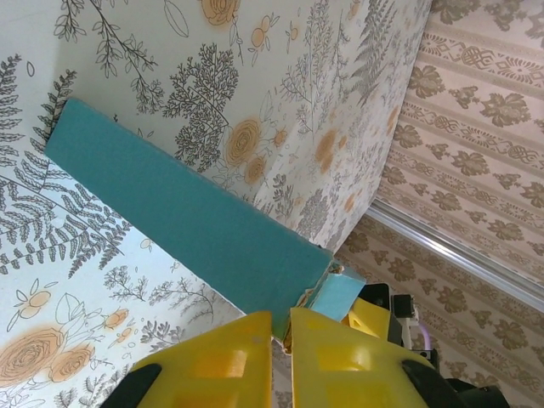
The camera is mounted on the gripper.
[request] Which way in the onboard image, up or down, gets the tool pointing at the paper box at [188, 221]? Tell me briefly.
[reply] Looks like up.
[request] How far do the fingertips need to slide left or right to match up with the paper box? Round it. Reply in plain English.
[reply] 3 cm to the left to line up with the paper box.
[request] Would moving the gripper 1 cm in its pointing direction leave it still before the paper box? True or false?
[reply] True
